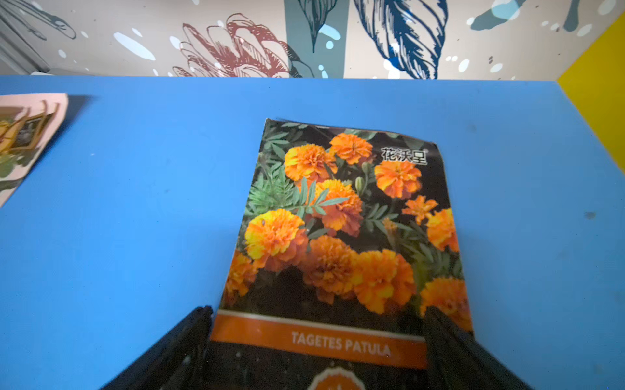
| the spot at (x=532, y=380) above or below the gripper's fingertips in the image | below |
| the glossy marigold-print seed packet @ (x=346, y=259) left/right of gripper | right |
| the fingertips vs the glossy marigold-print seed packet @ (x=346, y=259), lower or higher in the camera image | lower |
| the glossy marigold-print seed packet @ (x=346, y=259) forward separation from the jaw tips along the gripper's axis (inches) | 0.7 |
